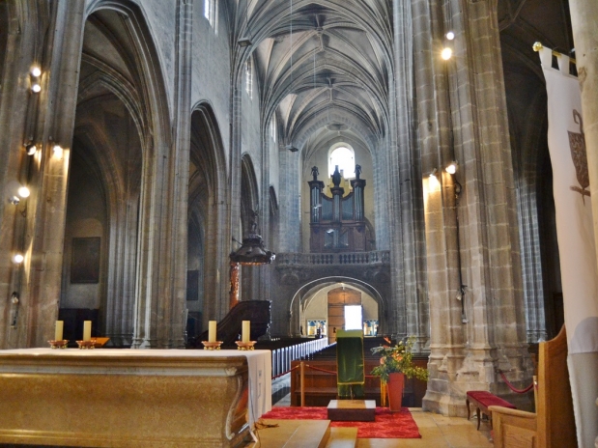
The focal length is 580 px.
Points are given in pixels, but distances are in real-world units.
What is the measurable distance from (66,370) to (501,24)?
48.4 ft

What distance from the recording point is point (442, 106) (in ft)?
32.4

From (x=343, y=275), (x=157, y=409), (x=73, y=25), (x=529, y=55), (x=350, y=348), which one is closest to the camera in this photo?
(x=157, y=409)

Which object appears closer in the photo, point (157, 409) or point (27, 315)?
point (157, 409)

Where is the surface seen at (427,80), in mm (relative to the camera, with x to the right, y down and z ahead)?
(2342, -2615, 10541)

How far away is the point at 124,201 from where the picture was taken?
22071 millimetres

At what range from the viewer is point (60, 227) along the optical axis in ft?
30.9

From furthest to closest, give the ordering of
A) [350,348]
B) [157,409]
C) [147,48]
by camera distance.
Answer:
[147,48] > [350,348] > [157,409]

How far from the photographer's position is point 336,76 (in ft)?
99.8

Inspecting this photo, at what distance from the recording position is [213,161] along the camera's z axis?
67.8ft

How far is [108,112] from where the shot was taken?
20869mm

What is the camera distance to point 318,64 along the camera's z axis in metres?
29.2

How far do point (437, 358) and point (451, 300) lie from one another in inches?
39.9

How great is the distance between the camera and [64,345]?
5768 mm

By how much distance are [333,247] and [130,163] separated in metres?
14.5

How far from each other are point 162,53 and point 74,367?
478 inches

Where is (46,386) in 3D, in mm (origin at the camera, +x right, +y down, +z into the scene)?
(-2006, 1296, 4621)

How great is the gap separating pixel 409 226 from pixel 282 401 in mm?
5959

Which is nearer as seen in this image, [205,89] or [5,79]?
[5,79]

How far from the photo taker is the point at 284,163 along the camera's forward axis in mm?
33162

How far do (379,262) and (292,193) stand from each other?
6.94 m

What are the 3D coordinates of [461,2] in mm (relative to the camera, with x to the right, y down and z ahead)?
(2783, -3802, 9913)

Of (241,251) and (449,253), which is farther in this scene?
(241,251)
